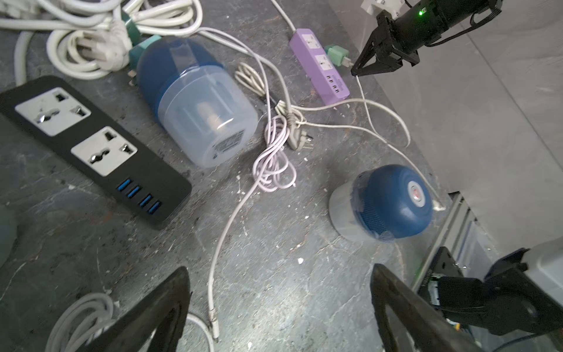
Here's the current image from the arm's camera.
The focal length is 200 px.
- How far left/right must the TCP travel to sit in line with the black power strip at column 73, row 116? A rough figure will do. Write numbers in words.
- Left one hundred eighty-two millimetres.
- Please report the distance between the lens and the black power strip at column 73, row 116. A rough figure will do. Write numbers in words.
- One hundred seventy-two millimetres.
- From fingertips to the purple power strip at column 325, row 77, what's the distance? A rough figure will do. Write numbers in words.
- Three hundred sixty-seven millimetres.
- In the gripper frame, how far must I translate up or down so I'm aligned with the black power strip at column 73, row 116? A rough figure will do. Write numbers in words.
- Up forty-eight millimetres.
